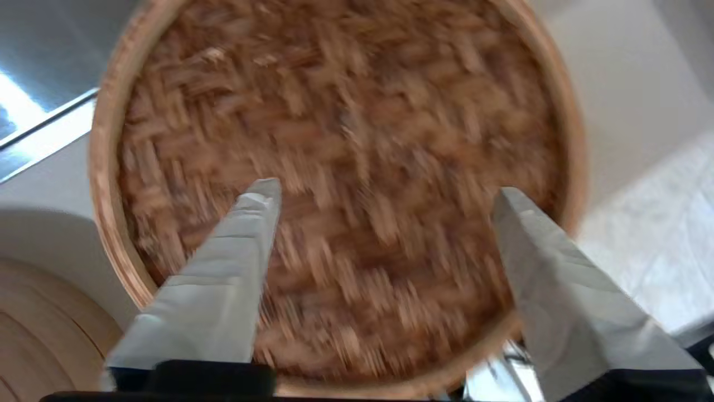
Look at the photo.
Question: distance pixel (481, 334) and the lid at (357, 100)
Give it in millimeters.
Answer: ~156 mm

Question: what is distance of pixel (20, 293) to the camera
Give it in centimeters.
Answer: ~25.5 cm

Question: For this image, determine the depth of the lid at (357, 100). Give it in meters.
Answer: ~0.210 m

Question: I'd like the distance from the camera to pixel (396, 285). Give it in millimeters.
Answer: ~215 mm

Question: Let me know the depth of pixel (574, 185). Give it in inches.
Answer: ~8.4 in

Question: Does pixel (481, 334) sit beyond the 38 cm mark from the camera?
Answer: no

